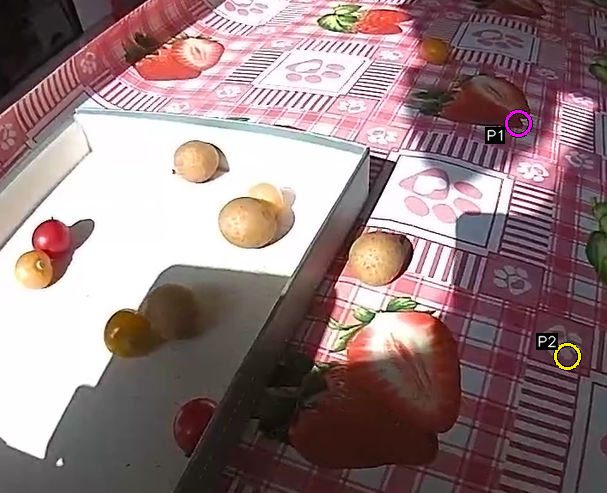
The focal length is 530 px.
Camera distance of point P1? about 336 mm
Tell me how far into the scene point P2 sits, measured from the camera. about 209 mm
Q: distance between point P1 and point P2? about 187 mm
